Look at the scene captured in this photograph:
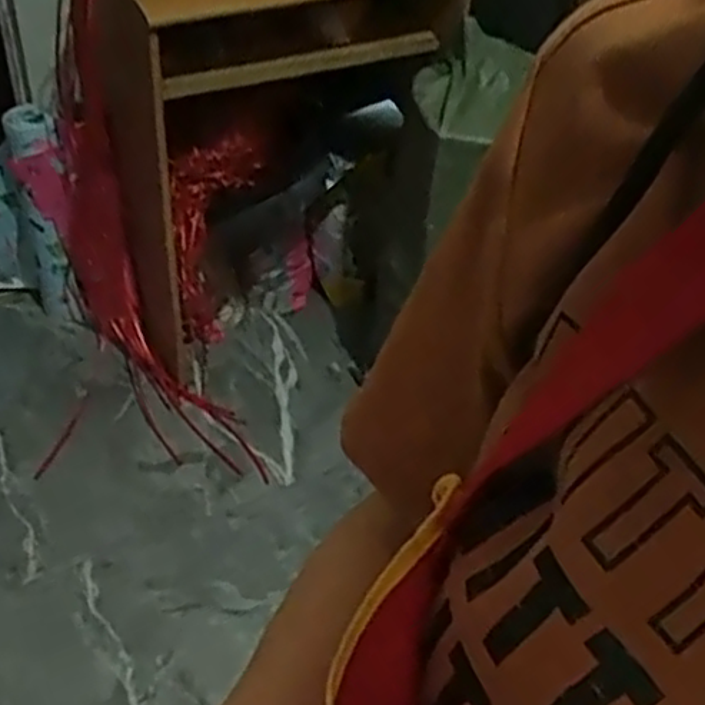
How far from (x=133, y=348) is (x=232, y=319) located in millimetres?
243

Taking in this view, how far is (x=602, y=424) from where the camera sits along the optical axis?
20.4 cm

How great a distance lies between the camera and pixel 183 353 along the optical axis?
2006 millimetres

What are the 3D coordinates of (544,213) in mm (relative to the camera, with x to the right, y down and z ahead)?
(51, -37, 243)

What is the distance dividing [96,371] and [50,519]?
1.289ft

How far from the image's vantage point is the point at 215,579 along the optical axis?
1.600 meters

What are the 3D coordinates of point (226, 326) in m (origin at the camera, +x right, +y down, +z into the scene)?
(-0.294, -0.060, 2.075)

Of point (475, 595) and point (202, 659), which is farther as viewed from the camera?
point (202, 659)

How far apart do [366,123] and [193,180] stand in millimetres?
398

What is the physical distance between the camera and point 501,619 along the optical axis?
215 millimetres

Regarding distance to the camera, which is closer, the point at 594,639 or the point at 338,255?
the point at 594,639

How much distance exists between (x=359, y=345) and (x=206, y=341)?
1.204 ft

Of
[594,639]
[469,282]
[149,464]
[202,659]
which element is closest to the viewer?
[594,639]

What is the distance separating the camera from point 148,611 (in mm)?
1534

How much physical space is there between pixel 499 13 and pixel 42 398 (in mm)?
1226

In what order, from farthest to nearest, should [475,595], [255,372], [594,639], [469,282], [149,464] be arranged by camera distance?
[255,372]
[149,464]
[469,282]
[475,595]
[594,639]

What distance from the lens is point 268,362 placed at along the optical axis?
205.4 cm

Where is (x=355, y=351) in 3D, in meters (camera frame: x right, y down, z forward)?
(0.006, -0.003, 2.142)

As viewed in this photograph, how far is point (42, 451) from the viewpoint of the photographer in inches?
70.81

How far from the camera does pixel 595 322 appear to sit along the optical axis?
0.218 m

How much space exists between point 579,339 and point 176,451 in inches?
66.28

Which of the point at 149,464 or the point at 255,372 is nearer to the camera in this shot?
the point at 149,464

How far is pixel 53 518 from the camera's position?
5.512 ft
